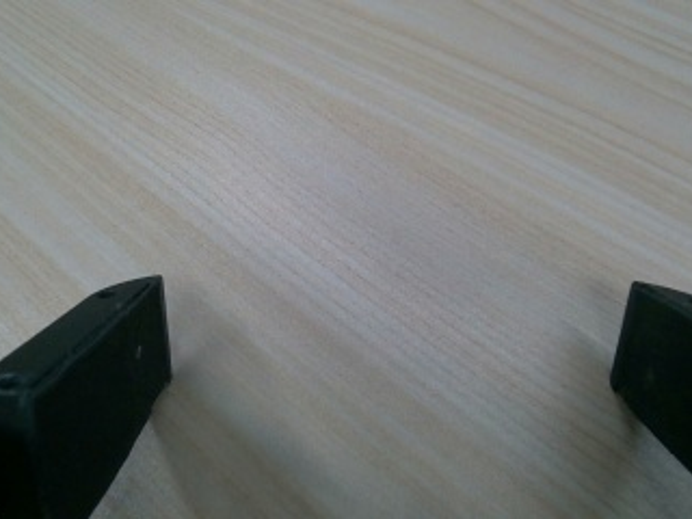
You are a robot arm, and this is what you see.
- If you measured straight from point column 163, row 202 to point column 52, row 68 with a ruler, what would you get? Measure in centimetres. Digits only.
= 6.4
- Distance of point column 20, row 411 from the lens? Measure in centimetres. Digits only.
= 4.8
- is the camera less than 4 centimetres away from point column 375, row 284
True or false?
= False.
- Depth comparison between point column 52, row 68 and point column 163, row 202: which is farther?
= point column 52, row 68
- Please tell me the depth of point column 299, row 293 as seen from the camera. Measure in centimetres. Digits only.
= 10.6
